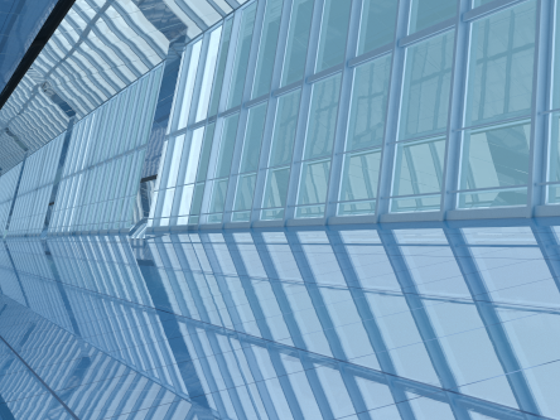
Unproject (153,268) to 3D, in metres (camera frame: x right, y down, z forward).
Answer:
(-1.42, 0.57, 13.37)

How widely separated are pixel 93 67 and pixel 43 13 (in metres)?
10.6

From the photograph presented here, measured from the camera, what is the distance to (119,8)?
1801 centimetres

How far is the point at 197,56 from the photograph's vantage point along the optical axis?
81.6ft

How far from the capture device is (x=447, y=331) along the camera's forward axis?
5043 millimetres

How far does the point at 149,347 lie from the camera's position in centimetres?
633

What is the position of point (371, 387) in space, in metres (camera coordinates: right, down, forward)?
(0.32, 0.57, 4.14)

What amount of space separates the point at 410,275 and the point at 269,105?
13.3m

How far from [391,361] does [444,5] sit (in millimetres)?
33732

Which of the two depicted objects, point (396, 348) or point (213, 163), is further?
point (213, 163)

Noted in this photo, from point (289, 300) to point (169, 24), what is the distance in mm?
16395

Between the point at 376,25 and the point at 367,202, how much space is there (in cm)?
602

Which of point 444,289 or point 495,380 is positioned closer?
point 495,380

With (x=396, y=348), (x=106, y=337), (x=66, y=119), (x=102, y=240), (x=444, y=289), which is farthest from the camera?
(x=66, y=119)

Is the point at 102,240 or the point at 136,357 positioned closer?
the point at 136,357

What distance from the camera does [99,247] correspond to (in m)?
23.4

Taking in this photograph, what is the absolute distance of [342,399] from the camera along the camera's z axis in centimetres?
404

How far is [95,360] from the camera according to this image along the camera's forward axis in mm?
6218

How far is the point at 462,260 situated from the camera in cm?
796

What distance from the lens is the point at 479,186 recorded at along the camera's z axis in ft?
118

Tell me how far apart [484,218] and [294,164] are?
23.2 ft

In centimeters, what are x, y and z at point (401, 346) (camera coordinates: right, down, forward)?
(51, 52, 488)

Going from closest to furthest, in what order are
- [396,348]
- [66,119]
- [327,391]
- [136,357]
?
1. [327,391]
2. [396,348]
3. [136,357]
4. [66,119]
